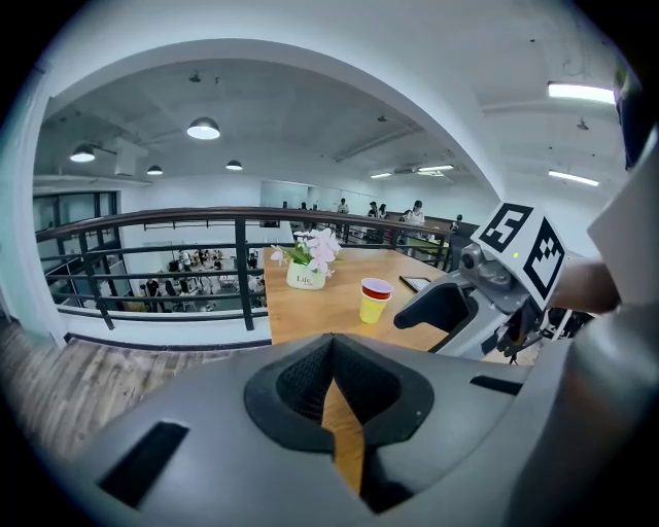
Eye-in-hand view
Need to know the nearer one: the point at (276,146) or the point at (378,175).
The point at (276,146).
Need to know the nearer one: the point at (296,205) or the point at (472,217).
The point at (472,217).
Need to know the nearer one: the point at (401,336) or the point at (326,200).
The point at (401,336).
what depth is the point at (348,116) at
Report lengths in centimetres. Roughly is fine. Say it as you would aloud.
Two hundred ninety-five centimetres.
